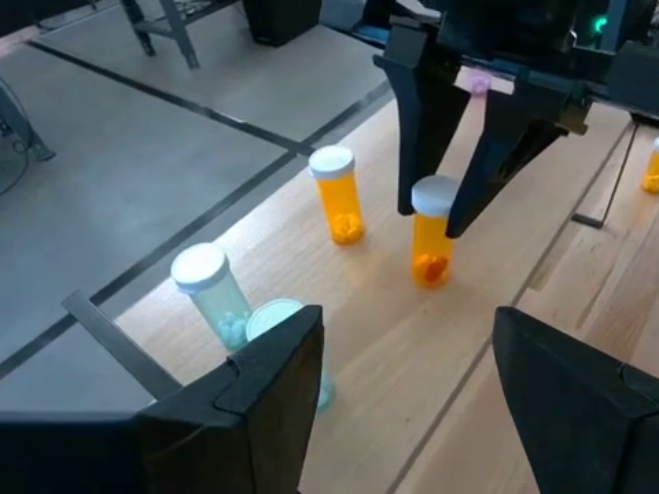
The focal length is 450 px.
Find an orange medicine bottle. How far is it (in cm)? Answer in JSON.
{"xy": [430, 247], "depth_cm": 24.7}
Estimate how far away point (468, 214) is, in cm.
22.4
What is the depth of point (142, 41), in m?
3.302
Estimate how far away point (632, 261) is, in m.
0.430
